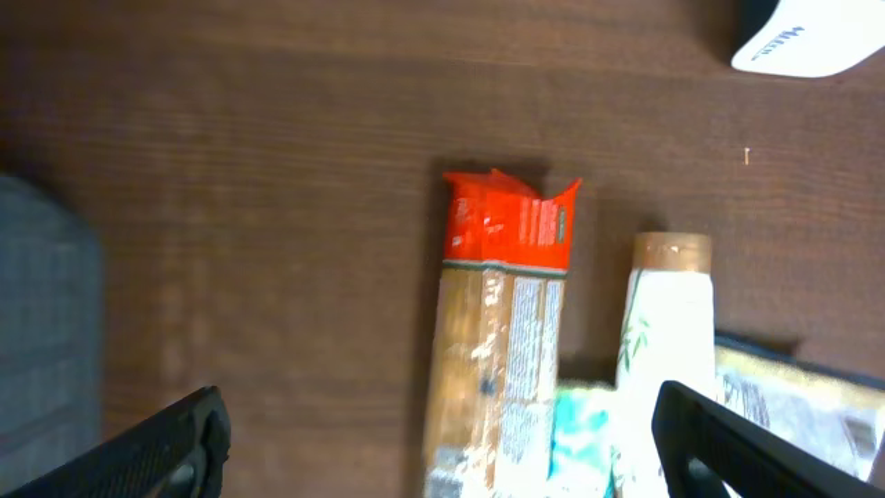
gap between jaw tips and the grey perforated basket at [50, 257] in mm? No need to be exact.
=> Measured from the fingertips, the grey perforated basket is 277 mm away.
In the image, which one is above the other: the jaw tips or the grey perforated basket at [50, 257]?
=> In the image, the grey perforated basket at [50, 257] is above the jaw tips.
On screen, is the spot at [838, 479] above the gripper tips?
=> No.
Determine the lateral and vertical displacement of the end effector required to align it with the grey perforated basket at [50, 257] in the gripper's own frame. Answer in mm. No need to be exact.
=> To center the grey perforated basket at [50, 257] on the tool axis, the gripper moves 226 mm left and 44 mm down.
